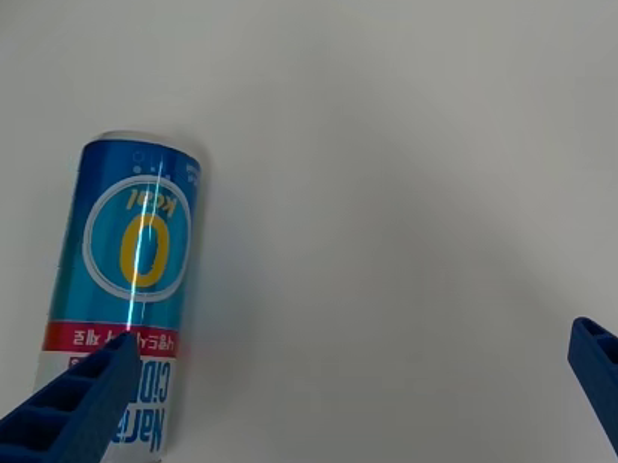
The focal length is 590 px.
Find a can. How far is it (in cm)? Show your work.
Position in the image: (127, 239)
Edges: (55, 293), (180, 311)
Size in pixels = sqrt((180 - 55)^2 + (311 - 293)^2) = 126 px
Physical size ≈ 5.0 cm
Distance from the camera = focal length * physical size / size in pixels = 590 * 5.0 / 126 = 23.4 cm
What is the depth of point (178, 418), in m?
0.257
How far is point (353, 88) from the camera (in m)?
0.293
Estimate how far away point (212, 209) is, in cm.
28.6
